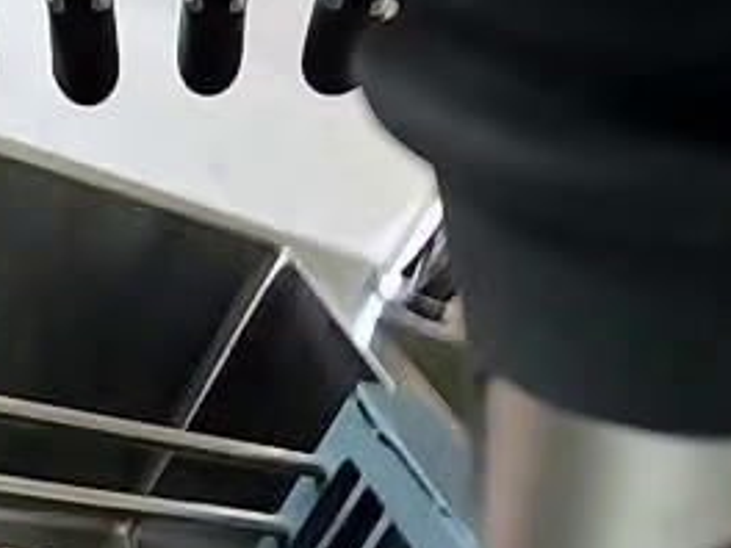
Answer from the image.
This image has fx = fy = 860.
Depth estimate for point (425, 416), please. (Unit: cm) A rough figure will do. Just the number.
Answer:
34
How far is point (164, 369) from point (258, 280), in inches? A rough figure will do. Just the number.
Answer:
3
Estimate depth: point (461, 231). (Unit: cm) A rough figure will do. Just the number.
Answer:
7
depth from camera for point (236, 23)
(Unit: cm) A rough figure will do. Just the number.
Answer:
17
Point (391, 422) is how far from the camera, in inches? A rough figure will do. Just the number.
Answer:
13
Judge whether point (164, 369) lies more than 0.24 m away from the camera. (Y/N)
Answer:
Y
